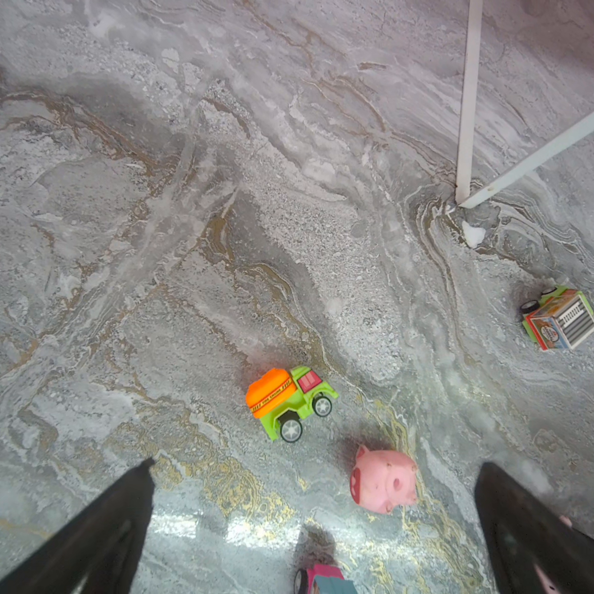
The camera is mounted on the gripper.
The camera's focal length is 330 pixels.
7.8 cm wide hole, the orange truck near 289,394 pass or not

yes

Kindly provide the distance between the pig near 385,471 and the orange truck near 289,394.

around 7.2 cm

